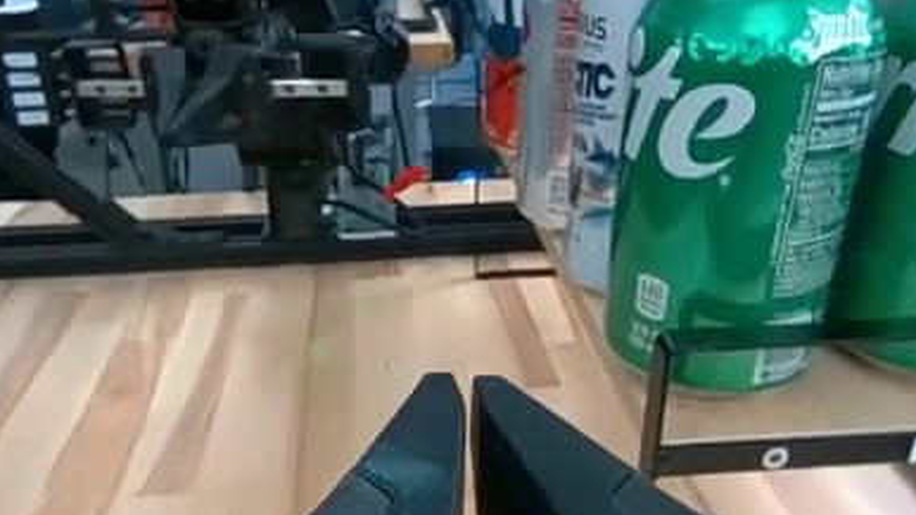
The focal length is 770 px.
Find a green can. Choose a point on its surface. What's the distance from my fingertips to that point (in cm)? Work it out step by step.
Where the fingertips would meet: at (481, 412), depth ~ 10.9 cm
Green can: at (758, 41), depth ~ 18.4 cm
Ahead = object depth - fingertip depth = 18.4 - 10.9 = 7.5 cm
Right of the fingertips ~ 7.4 cm
Down from the fingertips ~ -7.6 cm
Distance = sqrt(ahead**2 + right**2 + down**2) = sqrt(7.5**2 + 7.4**2 + (-7.6)**2) = 13.0 cm
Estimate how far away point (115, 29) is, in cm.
170.2
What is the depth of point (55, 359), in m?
0.54
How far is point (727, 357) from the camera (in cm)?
21.7
